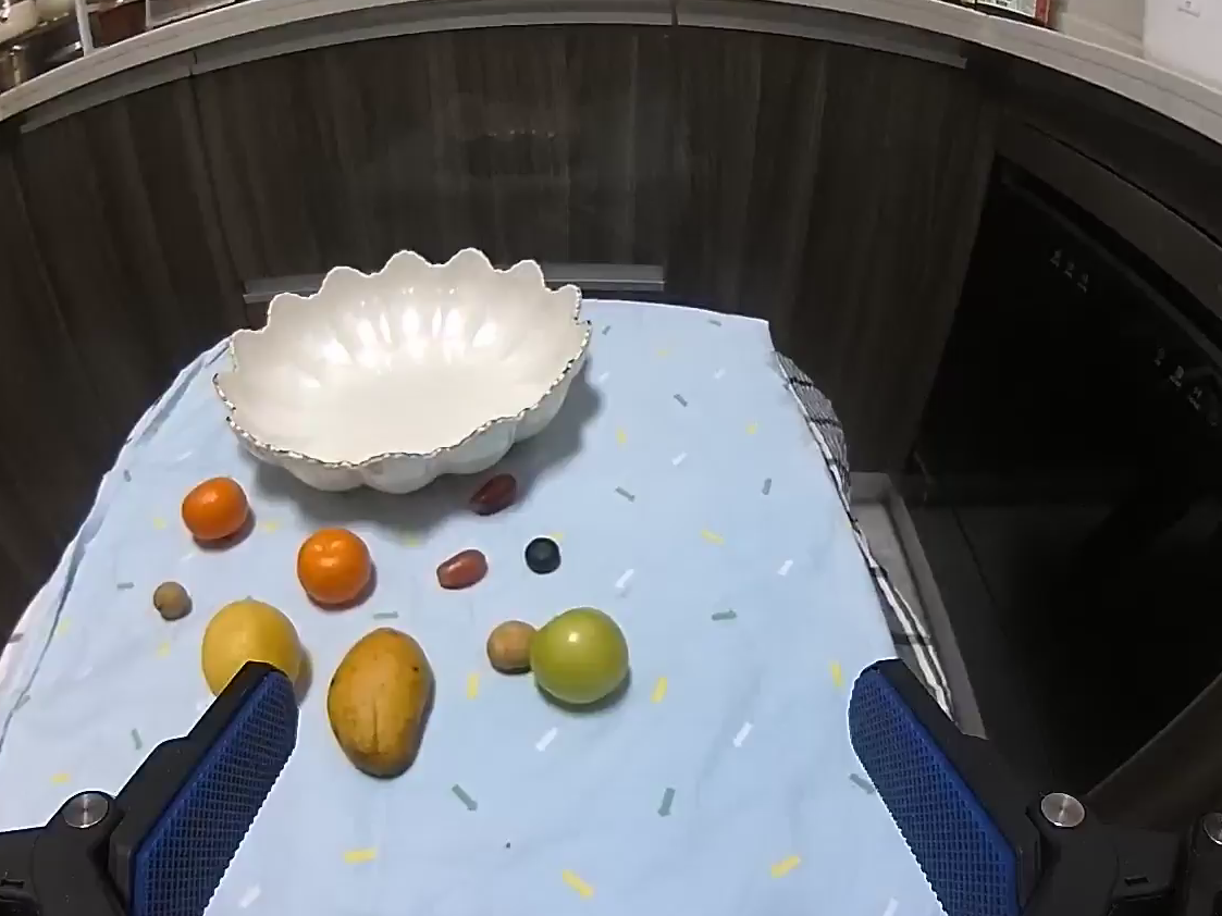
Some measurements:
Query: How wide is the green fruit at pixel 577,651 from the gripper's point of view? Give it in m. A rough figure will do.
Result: About 0.05 m
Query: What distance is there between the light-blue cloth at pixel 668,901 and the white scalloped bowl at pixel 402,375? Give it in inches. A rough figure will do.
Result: About 17 in
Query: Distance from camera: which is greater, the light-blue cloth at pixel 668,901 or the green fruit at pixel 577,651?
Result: The green fruit
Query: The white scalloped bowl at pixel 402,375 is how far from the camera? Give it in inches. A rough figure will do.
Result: About 22 in
